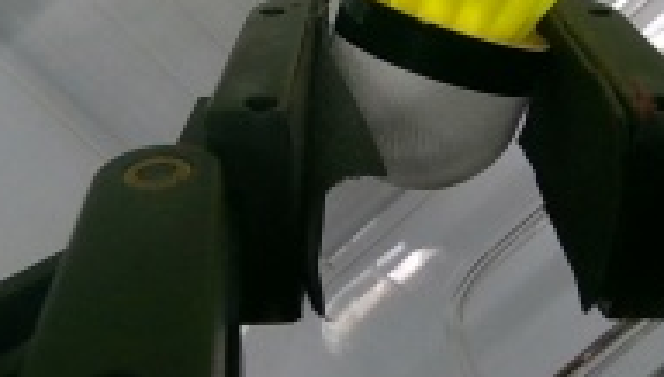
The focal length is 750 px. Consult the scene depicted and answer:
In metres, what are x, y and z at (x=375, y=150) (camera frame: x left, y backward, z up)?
(-0.006, -0.101, 0.005)

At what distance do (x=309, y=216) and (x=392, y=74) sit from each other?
0.02 m

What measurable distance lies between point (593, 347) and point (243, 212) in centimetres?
11.3

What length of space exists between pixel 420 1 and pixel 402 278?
0.08 m

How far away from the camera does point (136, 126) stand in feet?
0.46

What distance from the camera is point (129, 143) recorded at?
0.14m

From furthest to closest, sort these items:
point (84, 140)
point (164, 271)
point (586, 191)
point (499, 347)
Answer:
point (499, 347)
point (84, 140)
point (586, 191)
point (164, 271)

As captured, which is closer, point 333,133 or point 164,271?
point 164,271

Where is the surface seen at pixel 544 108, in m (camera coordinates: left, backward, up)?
(-0.029, -0.099, 0.011)

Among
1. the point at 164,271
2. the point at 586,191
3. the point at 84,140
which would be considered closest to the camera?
the point at 164,271

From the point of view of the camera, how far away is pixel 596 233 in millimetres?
84

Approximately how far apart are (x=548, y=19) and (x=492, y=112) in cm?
1.5

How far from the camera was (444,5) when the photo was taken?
9.3cm

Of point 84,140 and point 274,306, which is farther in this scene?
point 84,140

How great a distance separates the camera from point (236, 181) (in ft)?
0.26

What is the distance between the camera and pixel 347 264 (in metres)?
0.15

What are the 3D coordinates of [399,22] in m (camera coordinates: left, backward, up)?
(-0.009, -0.092, 0.021)

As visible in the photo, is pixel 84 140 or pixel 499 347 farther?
pixel 499 347

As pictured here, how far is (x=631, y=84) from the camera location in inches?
3.18

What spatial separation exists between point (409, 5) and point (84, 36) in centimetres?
6.7

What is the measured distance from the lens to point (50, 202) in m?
0.15

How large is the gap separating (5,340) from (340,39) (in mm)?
52

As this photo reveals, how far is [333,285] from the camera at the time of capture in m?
0.16
